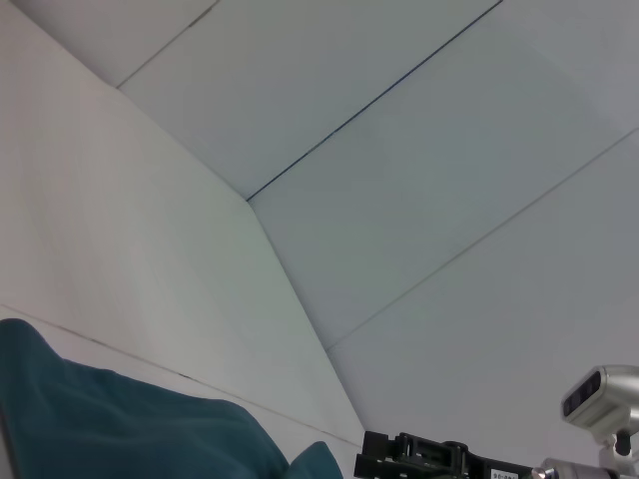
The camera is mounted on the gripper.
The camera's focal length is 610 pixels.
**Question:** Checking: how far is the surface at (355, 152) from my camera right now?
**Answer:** about 120.6 centimeters

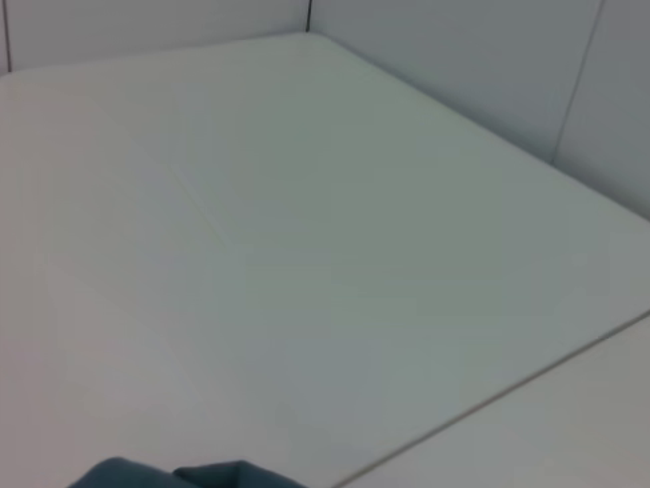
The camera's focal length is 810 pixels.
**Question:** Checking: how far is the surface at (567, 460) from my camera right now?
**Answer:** about 49.1 centimeters

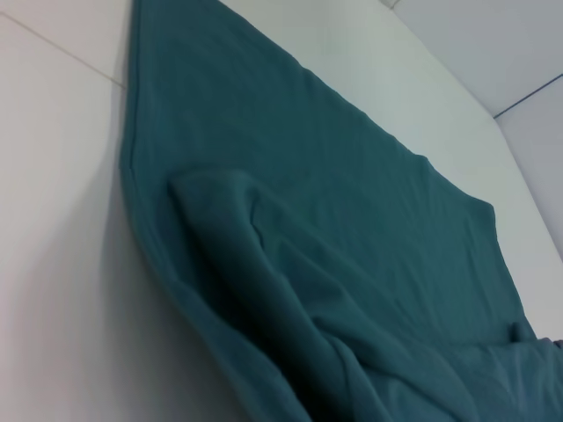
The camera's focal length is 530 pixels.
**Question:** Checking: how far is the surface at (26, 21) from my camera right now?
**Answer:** about 27.6 centimeters

